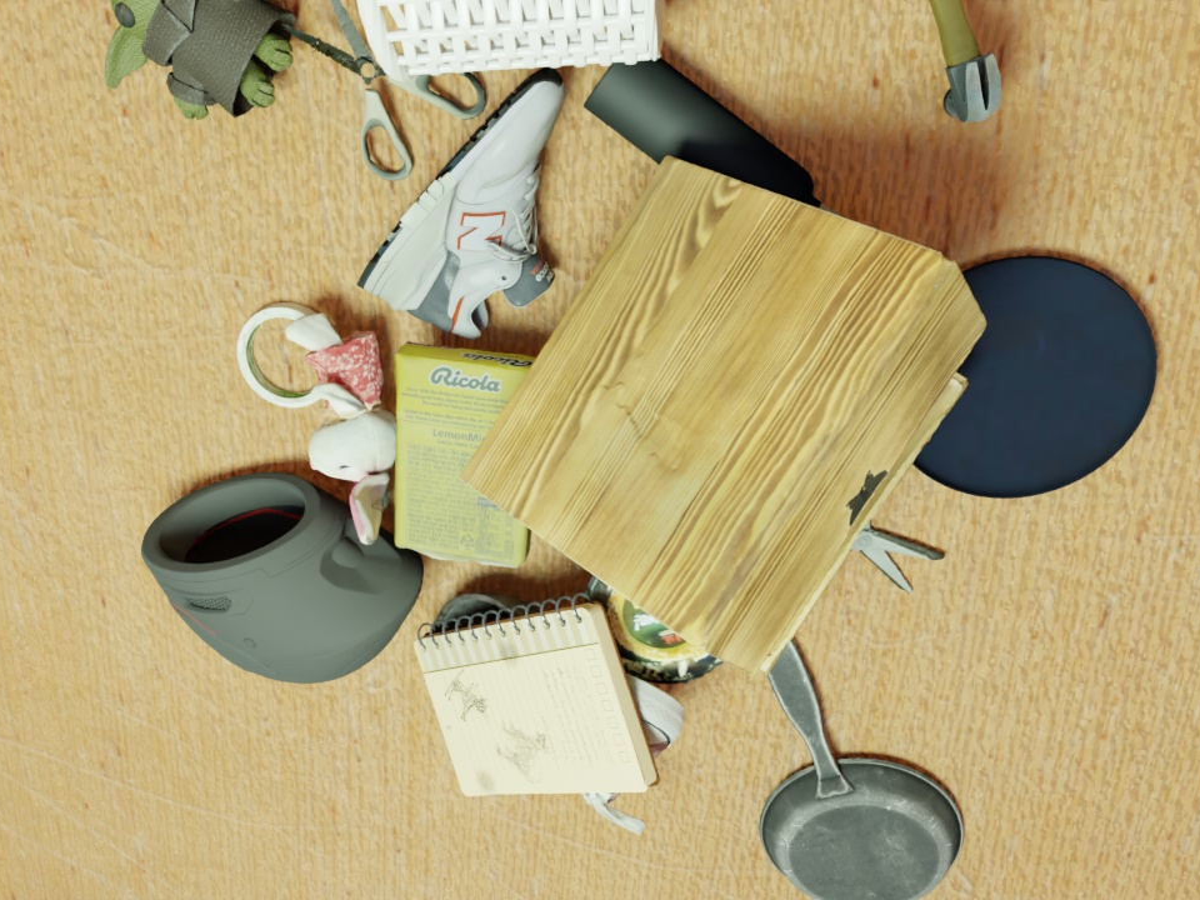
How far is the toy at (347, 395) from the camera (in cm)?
97.9
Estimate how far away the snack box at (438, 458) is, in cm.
95.2
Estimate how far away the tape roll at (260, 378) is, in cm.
102.7
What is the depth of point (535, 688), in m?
0.983
